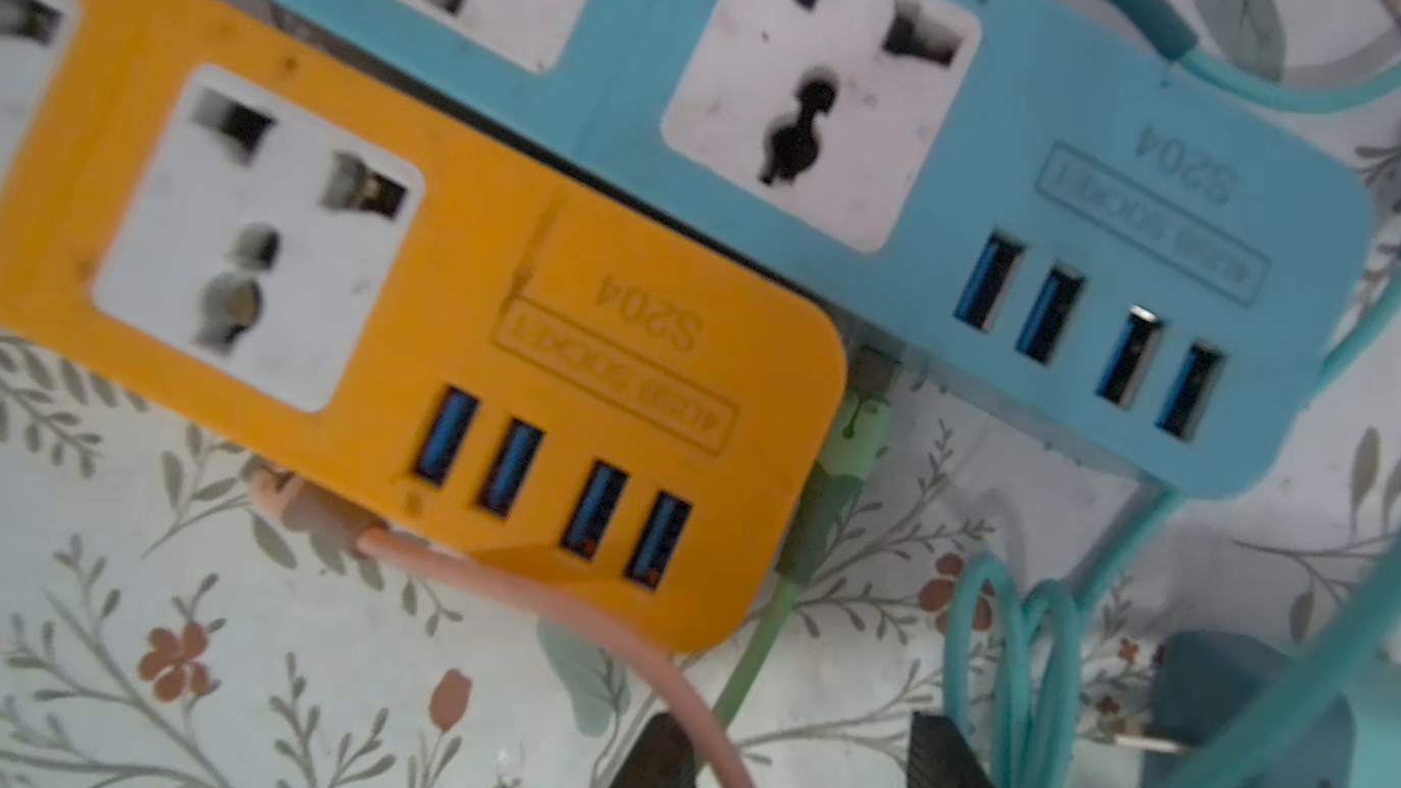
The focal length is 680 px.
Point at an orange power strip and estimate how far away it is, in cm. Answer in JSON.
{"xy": [124, 170], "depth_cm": 9.0}
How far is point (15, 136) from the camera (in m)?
0.090
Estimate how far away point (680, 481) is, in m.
0.093
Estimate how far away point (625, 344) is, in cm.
9.2
